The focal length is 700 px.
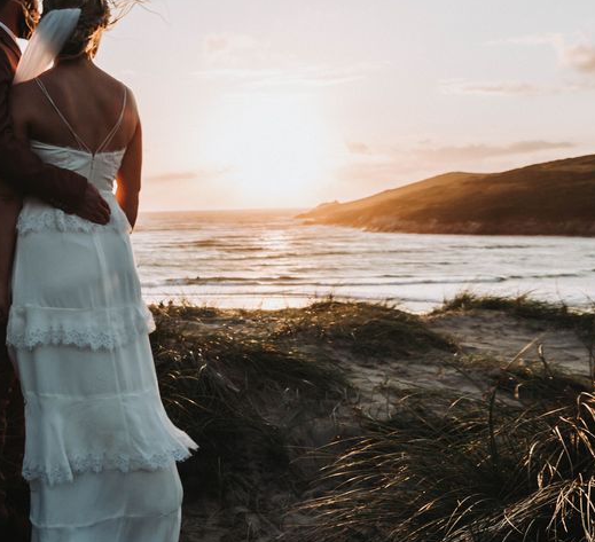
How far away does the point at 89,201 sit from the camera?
2.51 meters

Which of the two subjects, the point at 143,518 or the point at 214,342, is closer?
the point at 143,518

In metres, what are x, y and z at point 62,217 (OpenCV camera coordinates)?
(-0.85, -0.20, 2.50)

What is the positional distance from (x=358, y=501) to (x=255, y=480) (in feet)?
2.58

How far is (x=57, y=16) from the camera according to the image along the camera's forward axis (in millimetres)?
2343

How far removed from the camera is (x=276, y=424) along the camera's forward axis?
4150 millimetres

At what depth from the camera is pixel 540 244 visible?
3138 cm

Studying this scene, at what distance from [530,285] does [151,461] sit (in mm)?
14623

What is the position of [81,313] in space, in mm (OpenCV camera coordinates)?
(-778, 152, 2511)

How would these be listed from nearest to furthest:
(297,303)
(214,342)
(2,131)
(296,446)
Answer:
(2,131) → (296,446) → (214,342) → (297,303)

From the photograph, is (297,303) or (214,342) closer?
(214,342)

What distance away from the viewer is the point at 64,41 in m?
2.40

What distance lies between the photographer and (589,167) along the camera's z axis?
56.0 meters

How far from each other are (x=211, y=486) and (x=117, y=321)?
4.75ft

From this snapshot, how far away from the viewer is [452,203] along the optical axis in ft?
167

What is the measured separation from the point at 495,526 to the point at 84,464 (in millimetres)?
1430

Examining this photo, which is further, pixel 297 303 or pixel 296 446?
pixel 297 303

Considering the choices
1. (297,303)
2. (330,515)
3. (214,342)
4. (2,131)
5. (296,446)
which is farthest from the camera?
(297,303)

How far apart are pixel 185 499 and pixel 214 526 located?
0.27 metres

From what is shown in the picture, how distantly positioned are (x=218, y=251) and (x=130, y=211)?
26.5 m

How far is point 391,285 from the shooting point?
52.1 ft

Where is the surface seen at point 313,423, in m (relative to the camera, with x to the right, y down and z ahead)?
(0.09, 0.90, 4.20)

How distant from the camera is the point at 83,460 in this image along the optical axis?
255 cm
